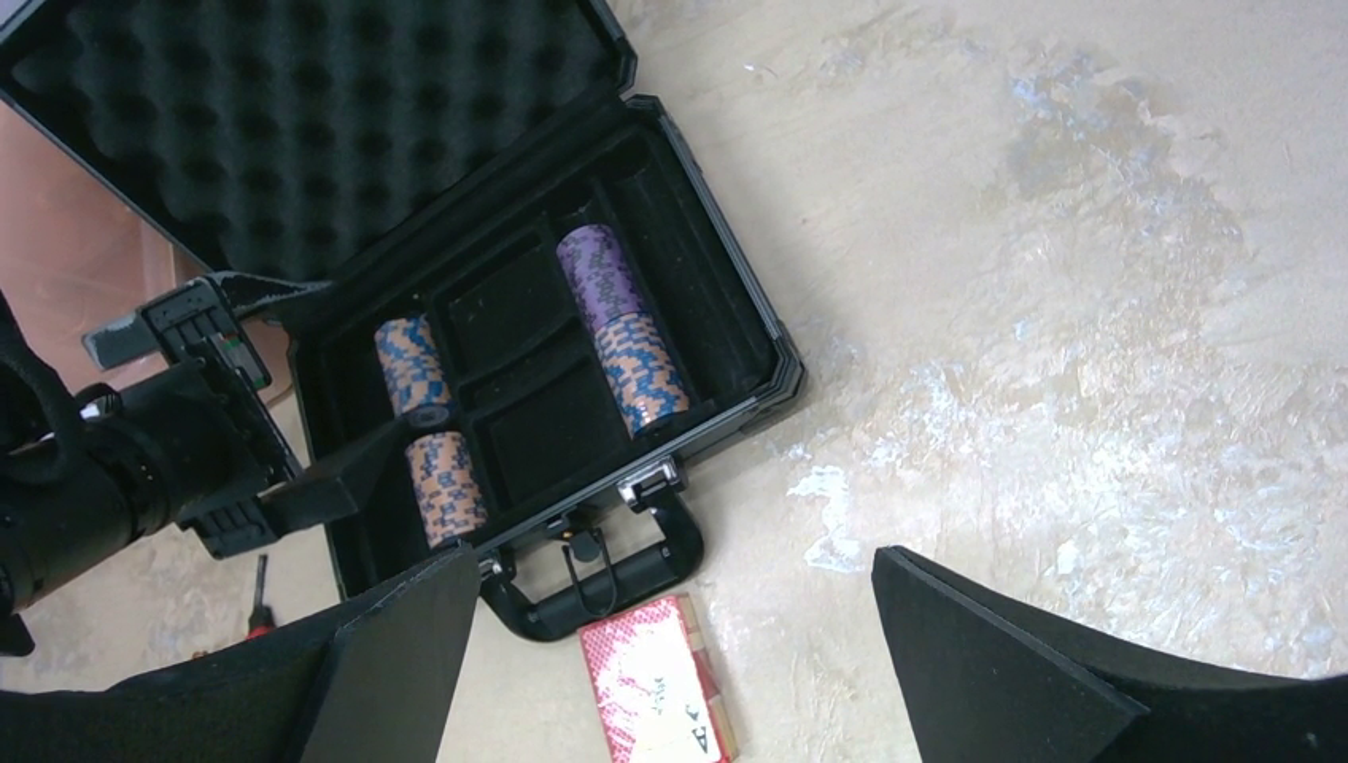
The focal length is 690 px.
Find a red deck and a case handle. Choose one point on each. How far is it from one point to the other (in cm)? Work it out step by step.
Red deck: pixel (655, 682), depth ≈ 37.6 cm
Case handle: pixel (596, 580), depth ≈ 39.9 cm
Gap in the image plane ≈ 6.1 cm
Depth gap = 39.9 - 37.6 = 2.3 cm
Total distance = √(gap in the image plane² + depth gap²) = √(6.1² + 2.3²) = 6.5 cm
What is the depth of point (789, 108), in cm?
44.2
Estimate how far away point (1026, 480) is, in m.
0.348
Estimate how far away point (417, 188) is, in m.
0.464
